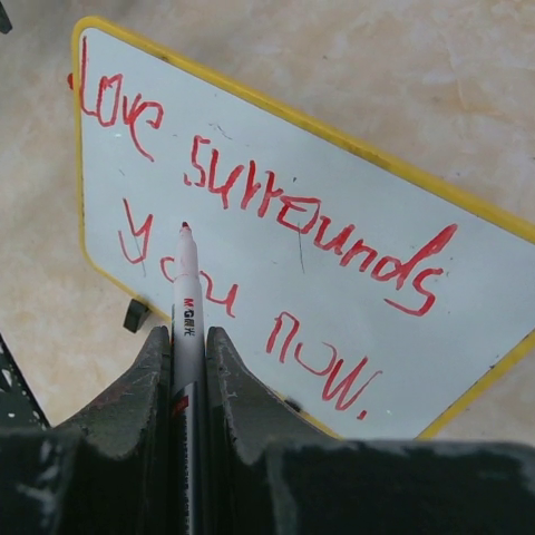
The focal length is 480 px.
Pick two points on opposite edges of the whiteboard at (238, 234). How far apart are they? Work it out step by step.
Physical size ≈ 30.0 cm
Endpoints: (77, 155), (508, 366)
Size in pixels = sqrt((508 - 77)^2 + (366 - 155)^2) = 480 px
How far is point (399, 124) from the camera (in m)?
0.398
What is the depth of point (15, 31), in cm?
52.1
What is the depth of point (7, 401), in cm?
45.5
